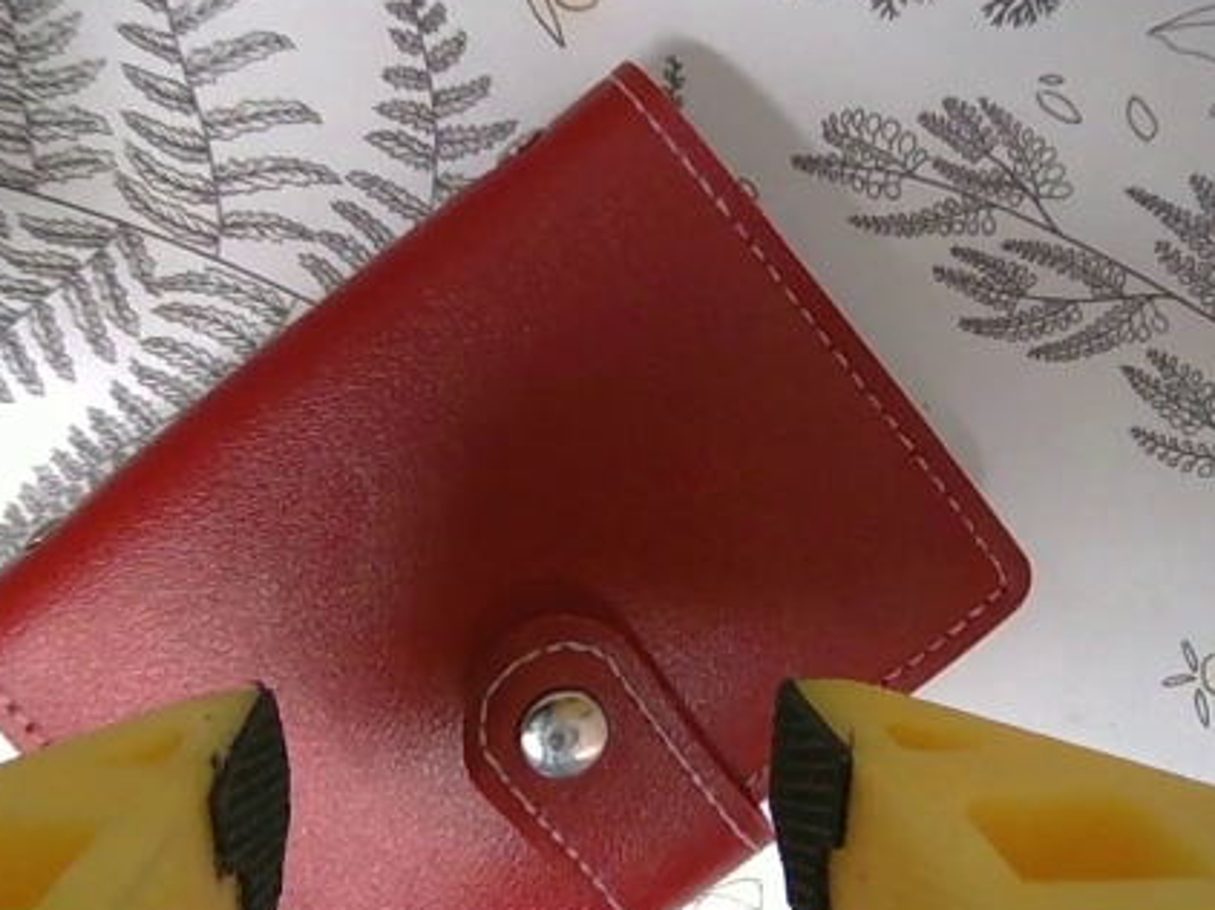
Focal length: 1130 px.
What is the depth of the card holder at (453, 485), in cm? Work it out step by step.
Physical size ≈ 7.8 cm
Opposite edges: (276, 341), (713, 881)
Size in the image = √((713 − 276)² + (881 − 341)²) = 695 px
Depth = focal length × physical size ÷ size in the image = 1130 × 7.8 ÷ 695 = 12.7 cm
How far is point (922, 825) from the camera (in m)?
0.065
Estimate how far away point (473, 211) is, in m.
0.126
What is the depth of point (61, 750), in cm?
7.7
